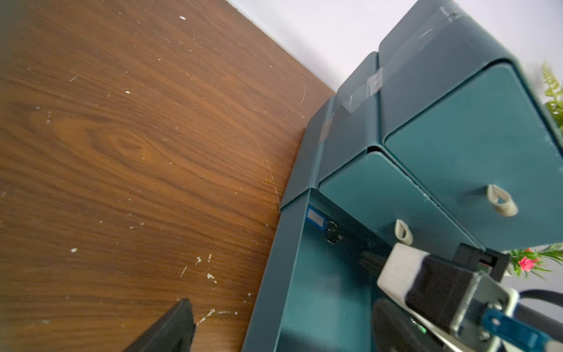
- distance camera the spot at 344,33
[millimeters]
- about 444 mm
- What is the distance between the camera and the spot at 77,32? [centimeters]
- about 21.2 cm
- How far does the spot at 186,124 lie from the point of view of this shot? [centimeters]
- about 24.2 cm
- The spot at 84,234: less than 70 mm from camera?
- no
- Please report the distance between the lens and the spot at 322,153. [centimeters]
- about 23.9 cm
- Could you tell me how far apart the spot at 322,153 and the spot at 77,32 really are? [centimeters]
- about 29.4 cm
